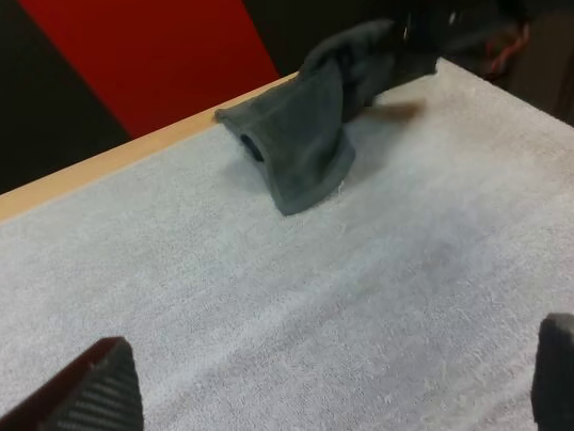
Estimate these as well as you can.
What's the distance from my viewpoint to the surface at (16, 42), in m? around 0.869 m
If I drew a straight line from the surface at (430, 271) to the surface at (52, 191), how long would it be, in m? around 0.373 m
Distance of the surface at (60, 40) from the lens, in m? around 0.905 m
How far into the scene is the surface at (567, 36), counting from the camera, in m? around 1.428 m
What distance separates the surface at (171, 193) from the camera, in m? around 0.635 m
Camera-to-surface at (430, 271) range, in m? around 0.568 m
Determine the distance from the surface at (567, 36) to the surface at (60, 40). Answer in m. around 1.073 m
